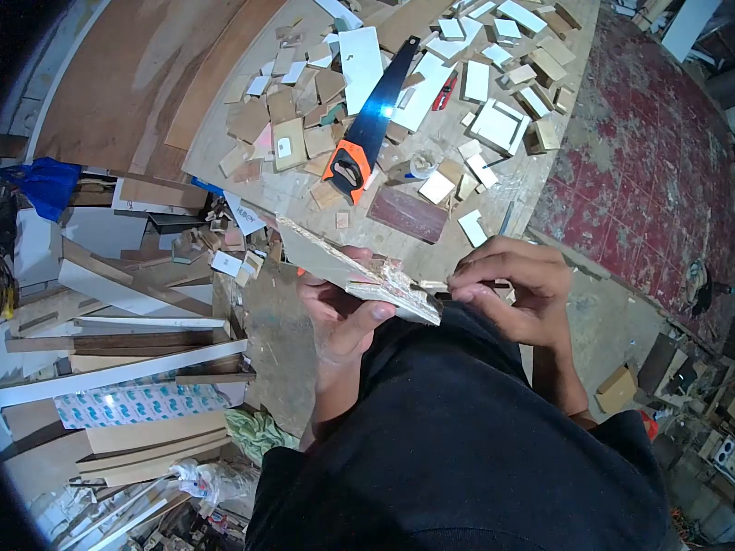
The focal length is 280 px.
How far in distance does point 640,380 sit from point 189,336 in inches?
126.83

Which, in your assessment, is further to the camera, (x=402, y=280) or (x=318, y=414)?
(x=318, y=414)

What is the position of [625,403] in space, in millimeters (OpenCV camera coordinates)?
(1962, 994, 1317)

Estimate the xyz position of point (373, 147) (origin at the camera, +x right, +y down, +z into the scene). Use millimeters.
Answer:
(10, -337, 692)

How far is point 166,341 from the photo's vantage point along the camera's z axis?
1249mm

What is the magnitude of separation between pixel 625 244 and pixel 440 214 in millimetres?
1389

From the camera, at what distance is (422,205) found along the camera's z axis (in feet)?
2.365

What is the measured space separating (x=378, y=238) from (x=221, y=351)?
1326 mm

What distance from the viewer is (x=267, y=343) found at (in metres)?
1.683

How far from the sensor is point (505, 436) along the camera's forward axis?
0.217 m

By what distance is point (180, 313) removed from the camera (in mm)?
1402

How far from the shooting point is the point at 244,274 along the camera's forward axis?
1624mm

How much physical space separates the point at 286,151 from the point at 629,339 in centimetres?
228.5

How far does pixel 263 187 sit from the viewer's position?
2.607 feet

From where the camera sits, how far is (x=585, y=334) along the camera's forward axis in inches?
53.56

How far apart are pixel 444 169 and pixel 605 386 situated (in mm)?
1924

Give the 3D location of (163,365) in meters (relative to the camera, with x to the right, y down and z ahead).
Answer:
(-1.133, 0.466, 1.189)

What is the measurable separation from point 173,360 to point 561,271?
170.6 centimetres

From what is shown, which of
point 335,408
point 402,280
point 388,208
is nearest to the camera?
point 402,280

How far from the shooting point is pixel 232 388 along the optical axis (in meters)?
1.663

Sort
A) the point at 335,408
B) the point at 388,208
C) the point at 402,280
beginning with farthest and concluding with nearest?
the point at 388,208
the point at 335,408
the point at 402,280
